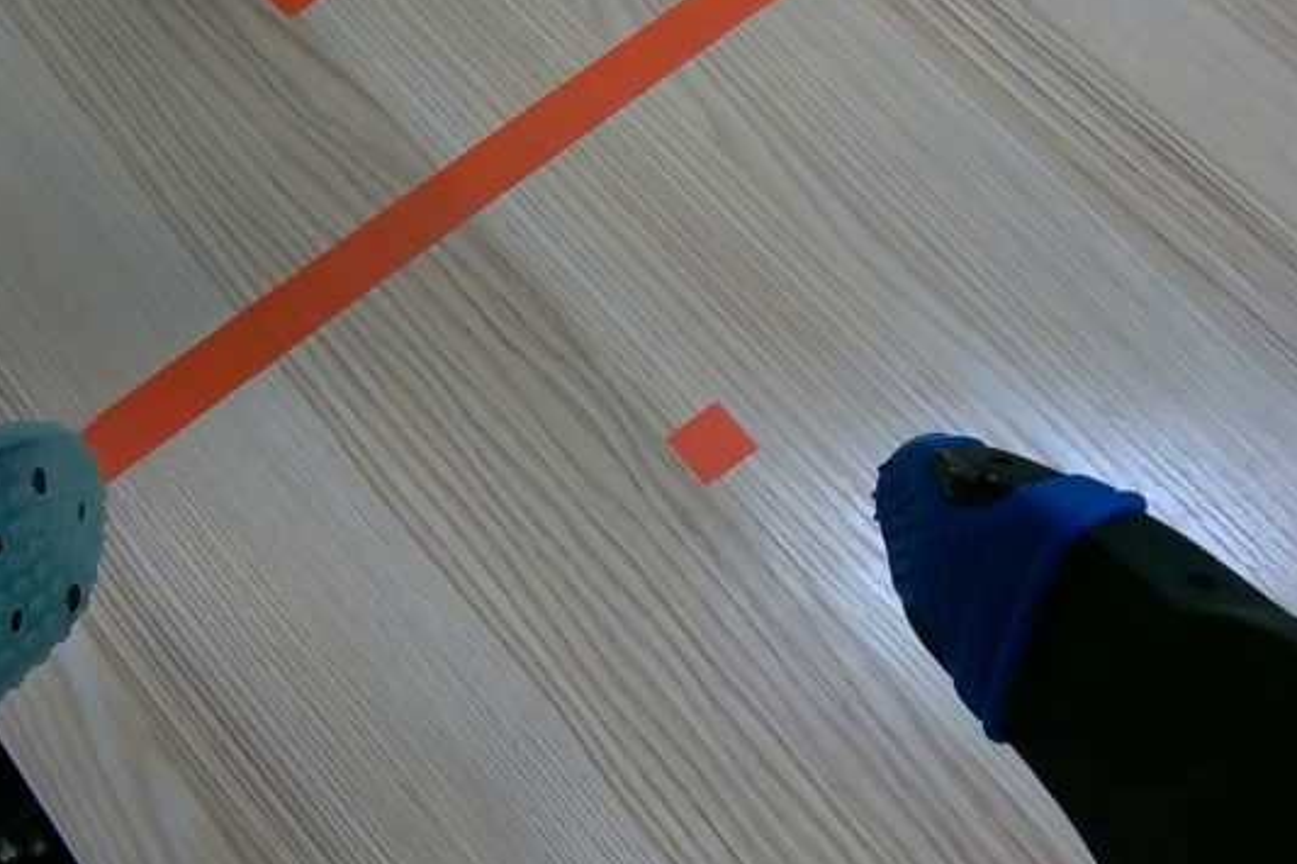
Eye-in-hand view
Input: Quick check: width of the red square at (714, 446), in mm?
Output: My estimate is 19 mm.
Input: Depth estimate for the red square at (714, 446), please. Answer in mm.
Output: I'd estimate 285 mm.
